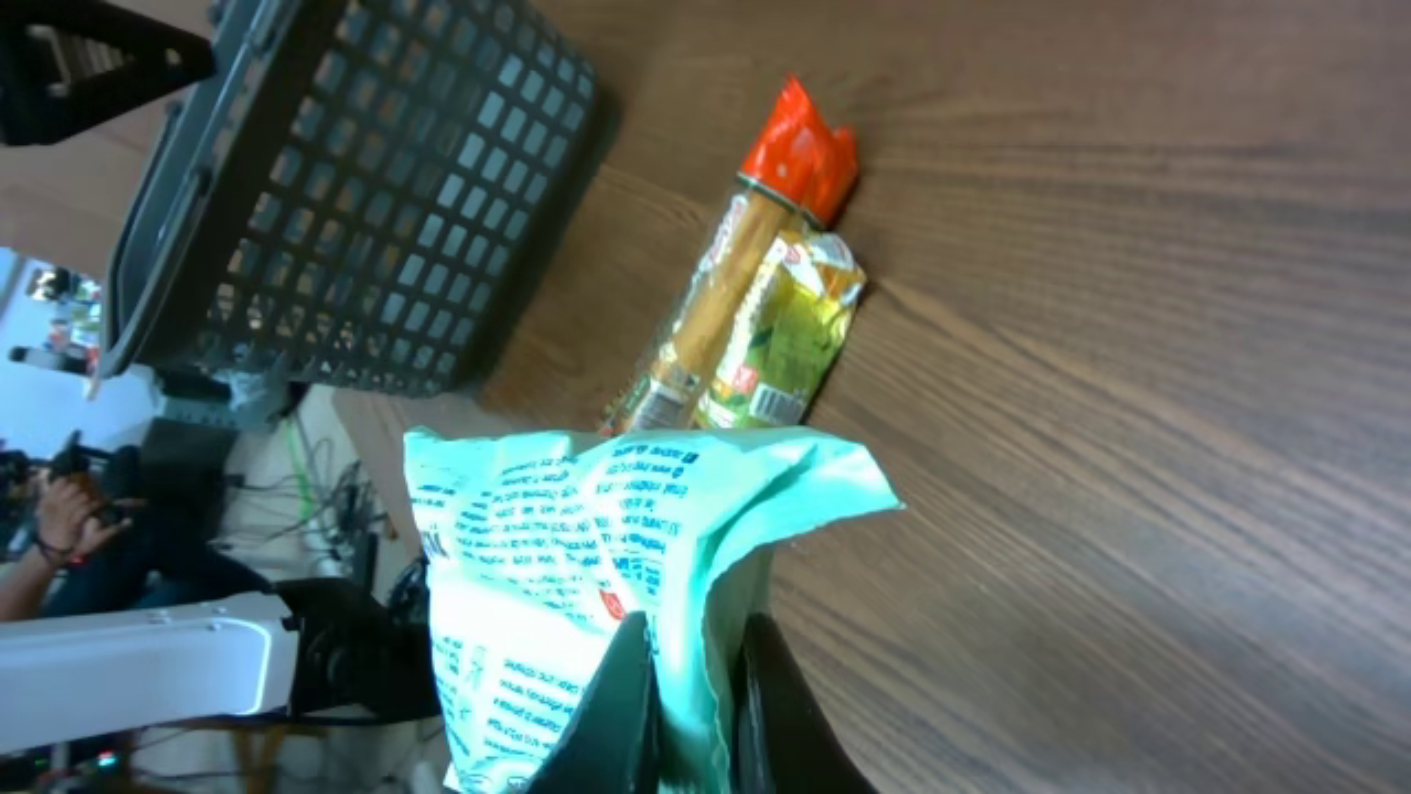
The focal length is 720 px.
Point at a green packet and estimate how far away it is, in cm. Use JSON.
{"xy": [805, 290], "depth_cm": 41.7}
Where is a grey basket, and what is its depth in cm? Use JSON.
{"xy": [360, 168], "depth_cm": 52.6}
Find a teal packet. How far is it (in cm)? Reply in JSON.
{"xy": [585, 528], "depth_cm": 10.7}
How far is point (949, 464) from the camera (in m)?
0.368
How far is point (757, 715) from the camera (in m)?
0.068
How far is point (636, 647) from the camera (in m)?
0.082
